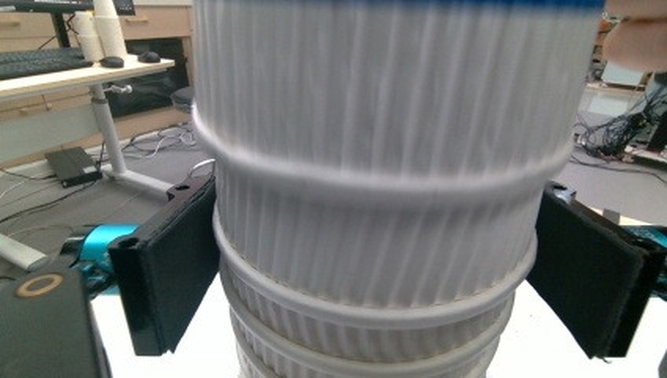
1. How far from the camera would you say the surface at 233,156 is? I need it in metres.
Depth: 0.05 metres.
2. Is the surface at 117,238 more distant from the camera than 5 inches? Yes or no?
No
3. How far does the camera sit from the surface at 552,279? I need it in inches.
About 3 inches.
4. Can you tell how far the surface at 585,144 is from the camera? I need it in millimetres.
Close to 2430 millimetres.
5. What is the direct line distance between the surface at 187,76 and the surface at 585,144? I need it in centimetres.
I'd say 297 centimetres.
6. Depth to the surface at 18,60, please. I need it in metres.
Looks like 1.19 metres.
